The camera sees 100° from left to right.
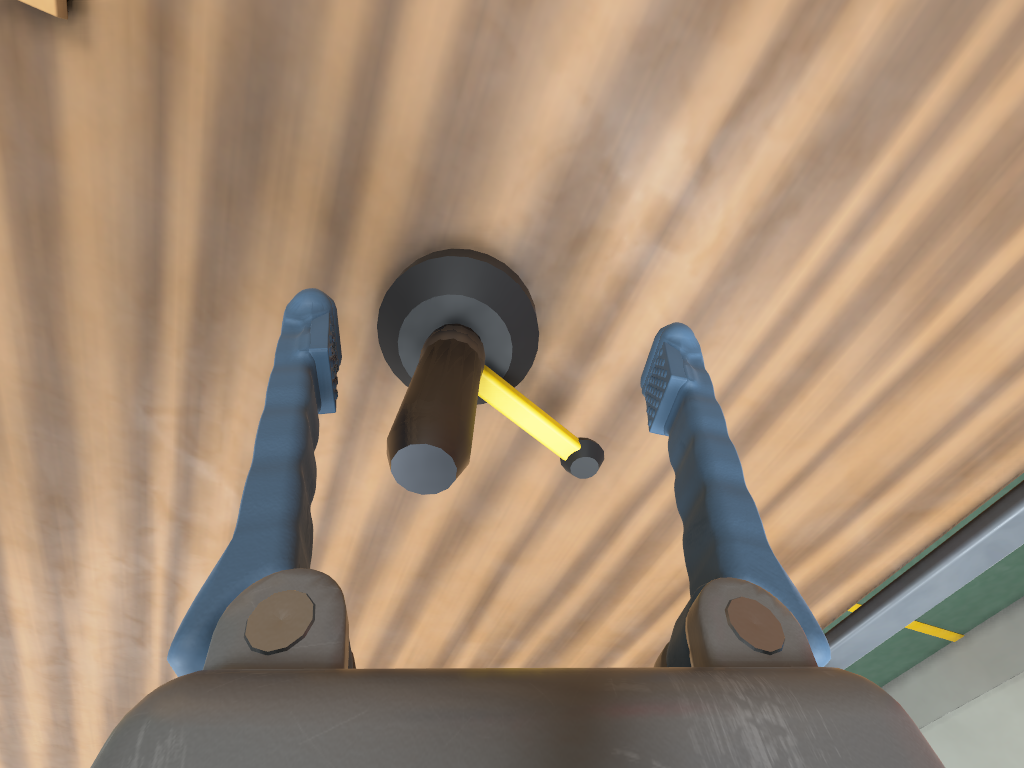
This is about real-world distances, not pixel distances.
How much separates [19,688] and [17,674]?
0.03 m

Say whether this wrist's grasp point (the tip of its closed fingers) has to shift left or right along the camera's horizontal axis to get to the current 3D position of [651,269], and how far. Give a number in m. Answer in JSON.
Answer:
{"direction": "right", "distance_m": 0.084}

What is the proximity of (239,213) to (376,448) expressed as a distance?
0.532 feet

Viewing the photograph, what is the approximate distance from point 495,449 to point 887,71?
0.935 feet

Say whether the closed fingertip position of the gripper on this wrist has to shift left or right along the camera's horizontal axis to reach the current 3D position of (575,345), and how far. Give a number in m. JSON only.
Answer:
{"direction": "right", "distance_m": 0.044}

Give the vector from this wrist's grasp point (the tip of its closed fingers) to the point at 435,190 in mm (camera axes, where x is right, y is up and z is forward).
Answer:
(-34, 82, 44)

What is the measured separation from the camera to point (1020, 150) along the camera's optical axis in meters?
0.21

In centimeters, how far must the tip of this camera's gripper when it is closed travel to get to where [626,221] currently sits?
10.9

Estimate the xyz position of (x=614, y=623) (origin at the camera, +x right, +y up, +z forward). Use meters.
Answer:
(0.097, -0.226, 0.403)

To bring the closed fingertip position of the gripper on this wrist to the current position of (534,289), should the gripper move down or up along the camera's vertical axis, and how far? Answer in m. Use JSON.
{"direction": "up", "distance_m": 0.037}

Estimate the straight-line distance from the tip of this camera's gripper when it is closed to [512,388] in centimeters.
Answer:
5.3

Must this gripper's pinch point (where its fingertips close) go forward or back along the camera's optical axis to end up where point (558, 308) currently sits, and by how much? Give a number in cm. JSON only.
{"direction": "forward", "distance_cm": 7.5}

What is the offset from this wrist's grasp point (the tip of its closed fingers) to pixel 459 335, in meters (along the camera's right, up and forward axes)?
(-0.020, 0.005, 0.026)

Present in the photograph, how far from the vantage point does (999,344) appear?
0.26 meters

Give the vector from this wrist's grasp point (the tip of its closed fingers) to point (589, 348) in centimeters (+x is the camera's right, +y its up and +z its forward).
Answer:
(5.3, 0.4, 8.8)

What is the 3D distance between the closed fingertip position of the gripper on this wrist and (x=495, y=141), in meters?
0.11

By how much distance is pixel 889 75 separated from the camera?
19.7 centimetres

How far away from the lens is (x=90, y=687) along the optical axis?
453 millimetres

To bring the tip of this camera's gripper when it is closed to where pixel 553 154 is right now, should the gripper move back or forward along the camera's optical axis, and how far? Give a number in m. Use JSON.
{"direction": "forward", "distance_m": 0.036}

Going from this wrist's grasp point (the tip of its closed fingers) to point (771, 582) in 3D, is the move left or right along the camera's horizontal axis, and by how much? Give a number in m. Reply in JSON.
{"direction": "right", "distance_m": 0.055}
